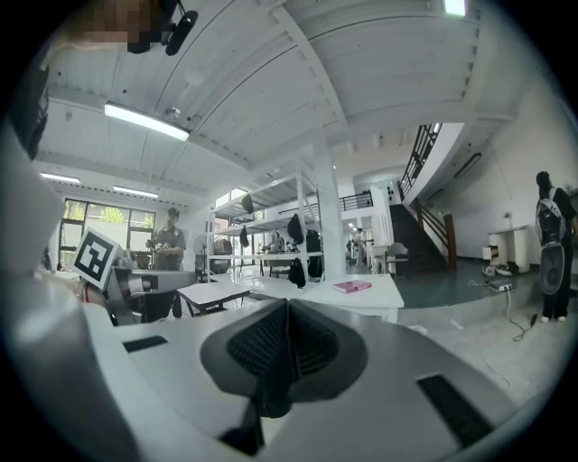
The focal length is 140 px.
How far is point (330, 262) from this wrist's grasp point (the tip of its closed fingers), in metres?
1.547

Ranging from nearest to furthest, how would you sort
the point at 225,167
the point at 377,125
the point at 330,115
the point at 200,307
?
the point at 200,307, the point at 377,125, the point at 330,115, the point at 225,167

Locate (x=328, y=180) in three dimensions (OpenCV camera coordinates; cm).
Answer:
(46.8, -65.8, 166.2)

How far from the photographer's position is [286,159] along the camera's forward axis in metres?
2.218

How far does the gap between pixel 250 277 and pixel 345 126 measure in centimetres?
286.8

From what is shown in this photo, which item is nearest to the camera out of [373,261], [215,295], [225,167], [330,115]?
[215,295]

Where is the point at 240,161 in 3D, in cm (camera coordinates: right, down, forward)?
(-99.2, -136.5, 235.2)

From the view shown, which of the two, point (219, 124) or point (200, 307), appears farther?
point (219, 124)

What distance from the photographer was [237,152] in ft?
7.389

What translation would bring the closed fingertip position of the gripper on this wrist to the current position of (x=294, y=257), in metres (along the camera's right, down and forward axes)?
(0.034, 0.197, 1.179)

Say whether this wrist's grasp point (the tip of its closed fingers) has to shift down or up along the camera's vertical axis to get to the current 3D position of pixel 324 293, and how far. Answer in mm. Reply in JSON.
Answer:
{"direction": "down", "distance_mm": 368}

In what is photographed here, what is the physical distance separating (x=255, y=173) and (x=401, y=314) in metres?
3.304

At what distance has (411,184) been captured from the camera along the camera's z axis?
176.49 inches

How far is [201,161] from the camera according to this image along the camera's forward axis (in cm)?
227.2

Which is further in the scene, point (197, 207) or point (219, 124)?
point (197, 207)

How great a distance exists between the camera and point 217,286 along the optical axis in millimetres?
1531

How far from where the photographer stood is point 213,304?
1023 mm

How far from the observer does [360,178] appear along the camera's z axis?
7289 mm

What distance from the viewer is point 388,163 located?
5.896 metres

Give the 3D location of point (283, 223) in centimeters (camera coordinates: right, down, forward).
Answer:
(-11.4, -10.6, 171.3)

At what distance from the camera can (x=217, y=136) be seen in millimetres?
1775

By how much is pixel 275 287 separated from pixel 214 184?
3.175 metres

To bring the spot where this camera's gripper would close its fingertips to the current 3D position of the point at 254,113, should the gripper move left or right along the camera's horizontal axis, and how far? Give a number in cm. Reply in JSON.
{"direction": "left", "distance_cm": 51.3}

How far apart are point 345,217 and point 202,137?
7.291 m

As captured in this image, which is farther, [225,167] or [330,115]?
[225,167]

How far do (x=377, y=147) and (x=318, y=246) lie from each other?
7.549 m

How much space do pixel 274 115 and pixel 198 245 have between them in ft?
15.038
